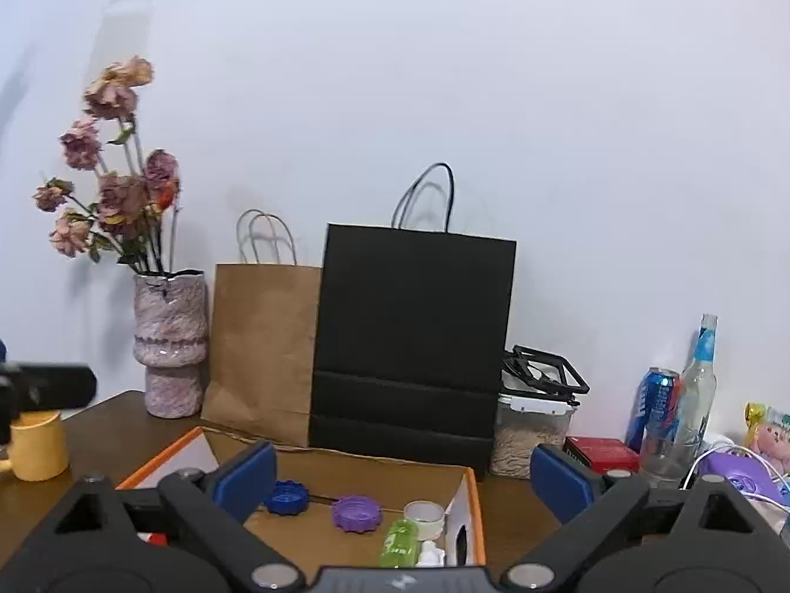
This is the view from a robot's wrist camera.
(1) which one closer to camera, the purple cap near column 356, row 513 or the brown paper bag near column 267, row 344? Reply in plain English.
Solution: In the depth comparison of the purple cap near column 356, row 513 and the brown paper bag near column 267, row 344, the closer one is the purple cap.
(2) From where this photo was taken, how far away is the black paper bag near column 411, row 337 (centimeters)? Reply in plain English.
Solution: Along the camera's viewing axis, the black paper bag near column 411, row 337 is 56.3 cm out.
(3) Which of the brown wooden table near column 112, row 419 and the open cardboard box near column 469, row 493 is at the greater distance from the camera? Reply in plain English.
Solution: Of the two, the brown wooden table near column 112, row 419 and the open cardboard box near column 469, row 493, the farther is the brown wooden table.
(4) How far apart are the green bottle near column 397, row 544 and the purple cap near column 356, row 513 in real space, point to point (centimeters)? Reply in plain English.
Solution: The distance of the green bottle near column 397, row 544 from the purple cap near column 356, row 513 is about 7.3 cm.
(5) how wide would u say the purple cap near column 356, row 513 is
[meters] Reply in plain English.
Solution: The breadth of the purple cap near column 356, row 513 is about 0.054 m.
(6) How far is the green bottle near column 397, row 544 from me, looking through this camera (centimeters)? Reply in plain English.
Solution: Relative to the camera, the green bottle near column 397, row 544 sits at a depth of 38.4 cm.
